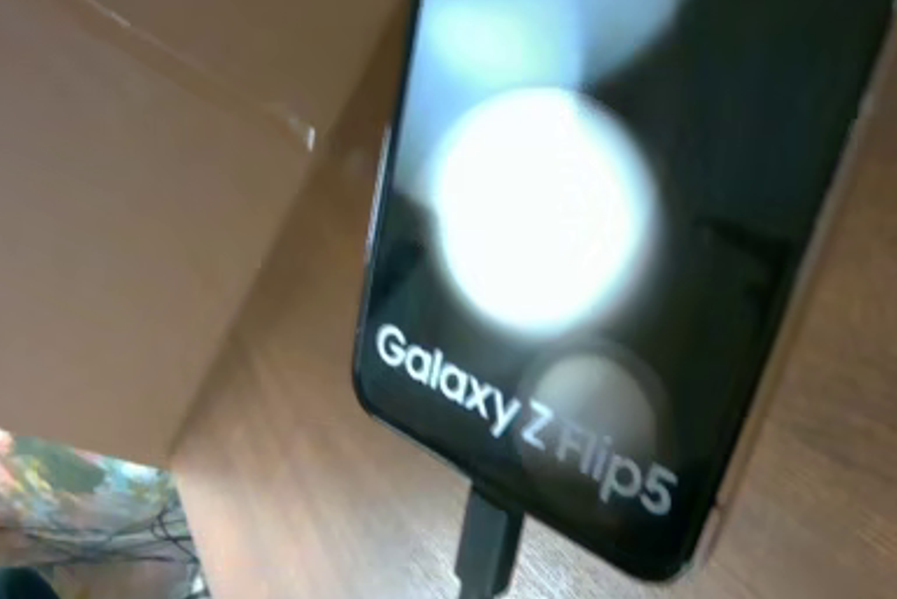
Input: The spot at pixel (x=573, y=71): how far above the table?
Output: Relative to the table, the height of the spot at pixel (x=573, y=71) is 229 mm.
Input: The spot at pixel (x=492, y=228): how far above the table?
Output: Measured up from the table, the spot at pixel (x=492, y=228) is at 224 mm.
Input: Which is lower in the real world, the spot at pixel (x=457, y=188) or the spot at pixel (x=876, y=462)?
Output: The one that's lower is the spot at pixel (x=876, y=462).
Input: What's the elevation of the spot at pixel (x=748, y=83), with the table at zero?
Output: The spot at pixel (x=748, y=83) is 221 mm above the table.
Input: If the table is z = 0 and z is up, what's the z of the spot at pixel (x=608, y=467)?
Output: The spot at pixel (x=608, y=467) is 205 mm above the table.
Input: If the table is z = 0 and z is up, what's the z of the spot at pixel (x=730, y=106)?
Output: The spot at pixel (x=730, y=106) is 221 mm above the table.
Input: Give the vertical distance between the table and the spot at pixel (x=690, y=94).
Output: Relative to the table, the height of the spot at pixel (x=690, y=94) is 223 mm.
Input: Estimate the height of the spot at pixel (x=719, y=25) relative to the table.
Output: The spot at pixel (x=719, y=25) is 225 mm above the table.
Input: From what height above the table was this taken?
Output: The camera is 284 mm above the table.
